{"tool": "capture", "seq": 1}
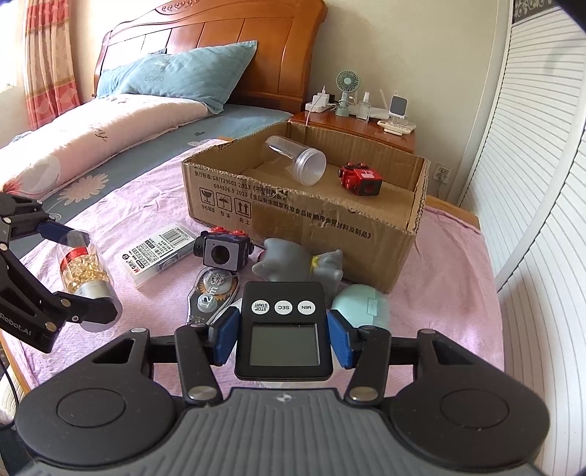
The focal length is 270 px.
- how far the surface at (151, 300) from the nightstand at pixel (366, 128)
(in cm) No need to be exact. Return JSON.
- {"estimate_cm": 98}
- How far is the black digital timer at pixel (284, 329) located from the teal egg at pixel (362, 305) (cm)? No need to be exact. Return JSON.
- {"estimate_cm": 13}
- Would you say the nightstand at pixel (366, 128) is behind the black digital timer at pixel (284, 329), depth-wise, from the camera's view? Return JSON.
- {"estimate": true}
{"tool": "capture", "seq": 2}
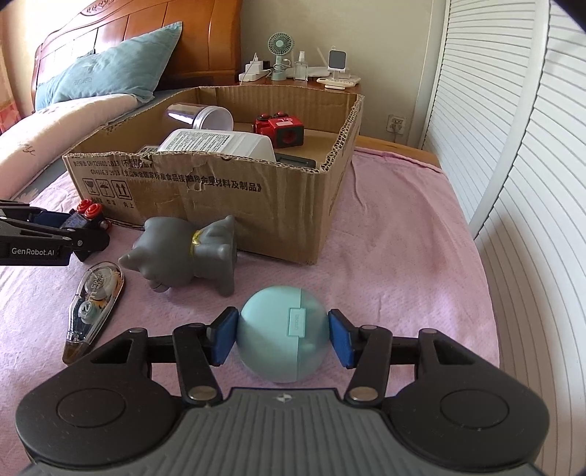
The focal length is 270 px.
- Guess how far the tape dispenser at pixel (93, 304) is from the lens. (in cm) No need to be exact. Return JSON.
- {"estimate_cm": 16}
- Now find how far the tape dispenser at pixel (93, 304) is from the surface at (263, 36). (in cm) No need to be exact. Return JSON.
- {"estimate_cm": 127}
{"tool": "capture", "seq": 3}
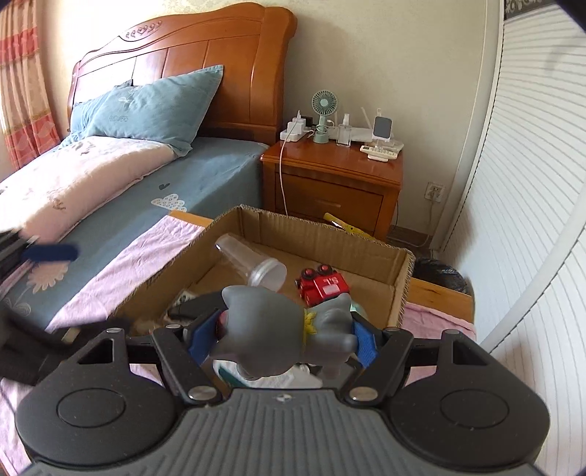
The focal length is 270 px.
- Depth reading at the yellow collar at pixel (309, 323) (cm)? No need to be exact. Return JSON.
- {"estimate_cm": 12}
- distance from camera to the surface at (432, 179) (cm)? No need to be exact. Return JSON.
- {"estimate_cm": 109}
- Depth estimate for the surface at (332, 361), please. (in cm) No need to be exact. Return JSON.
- {"estimate_cm": 12}
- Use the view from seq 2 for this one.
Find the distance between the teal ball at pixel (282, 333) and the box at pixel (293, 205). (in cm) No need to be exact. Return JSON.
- {"estimate_cm": 7}
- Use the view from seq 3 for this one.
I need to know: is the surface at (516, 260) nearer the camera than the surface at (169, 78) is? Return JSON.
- {"estimate": true}
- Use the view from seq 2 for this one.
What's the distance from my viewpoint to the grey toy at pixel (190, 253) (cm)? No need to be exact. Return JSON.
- {"estimate_cm": 16}
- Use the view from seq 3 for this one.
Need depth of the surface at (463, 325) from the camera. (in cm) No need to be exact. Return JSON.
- {"estimate_cm": 30}
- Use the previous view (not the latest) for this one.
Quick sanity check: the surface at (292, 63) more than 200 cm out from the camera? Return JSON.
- {"estimate": false}
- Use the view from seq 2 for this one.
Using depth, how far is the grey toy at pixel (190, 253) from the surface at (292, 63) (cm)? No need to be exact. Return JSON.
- {"estimate_cm": 111}
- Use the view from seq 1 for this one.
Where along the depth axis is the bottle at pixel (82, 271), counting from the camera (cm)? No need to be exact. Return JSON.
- {"estimate_cm": 17}
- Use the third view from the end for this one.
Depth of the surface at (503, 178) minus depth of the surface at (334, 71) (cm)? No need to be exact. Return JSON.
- {"estimate_cm": -40}
